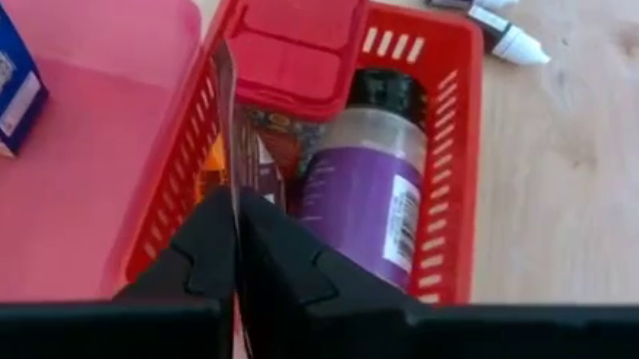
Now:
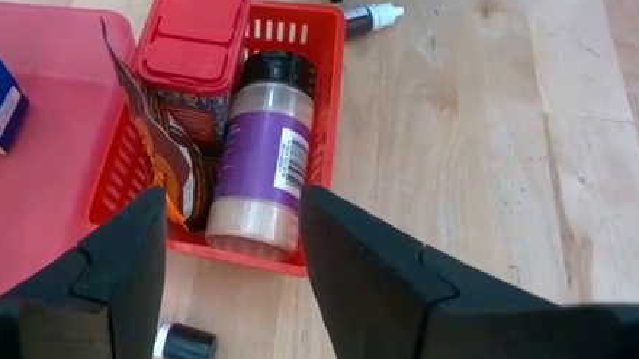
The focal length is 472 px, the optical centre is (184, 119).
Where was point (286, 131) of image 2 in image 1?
[399, 179]
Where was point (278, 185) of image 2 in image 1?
[388, 254]
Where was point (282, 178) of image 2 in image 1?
[394, 245]
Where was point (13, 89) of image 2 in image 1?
[32, 76]
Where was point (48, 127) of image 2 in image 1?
[69, 128]
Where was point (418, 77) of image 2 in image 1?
[543, 120]
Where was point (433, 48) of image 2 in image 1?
[561, 87]
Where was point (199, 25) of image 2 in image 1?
[302, 23]
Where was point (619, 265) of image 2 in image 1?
out of view
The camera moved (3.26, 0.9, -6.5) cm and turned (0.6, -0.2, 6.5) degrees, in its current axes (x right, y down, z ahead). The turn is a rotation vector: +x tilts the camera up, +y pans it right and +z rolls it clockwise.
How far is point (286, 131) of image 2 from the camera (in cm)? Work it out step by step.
In image 1: (399, 179)
Lens distortion: small
Corrected for the turn = (399, 179) rotated by (-0.6, 0.2, -6.5) degrees = (407, 159)
Disparity in x = 407 - 286 = 121 px
Pixels from centre = 407 - 184 = 223 px
Depth = (focal length · move right - pixels from centre · move ahead) / disparity = (472 · 3.26 - 223 · (-6.5)) / 121 = (1538.72 - (-1449.5)) / 121 = 2988.22 / 121 = 24.7 cm
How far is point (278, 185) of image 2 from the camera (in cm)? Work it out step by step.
In image 1: (388, 254)
Lens distortion: small
Corrected for the turn = (388, 254) rotated by (-0.6, 0.2, -6.5) degrees = (405, 235)
Disparity in x = 405 - 278 = 127 px
Pixels from centre = 405 - 184 = 221 px
Depth = (focal length · move right - pixels from centre · move ahead) / disparity = (472 · 3.26 - 221 · (-6.5)) / 127 = (1538.72 - (-1436.5)) / 127 = 2975.22 / 127 = 23.4 cm
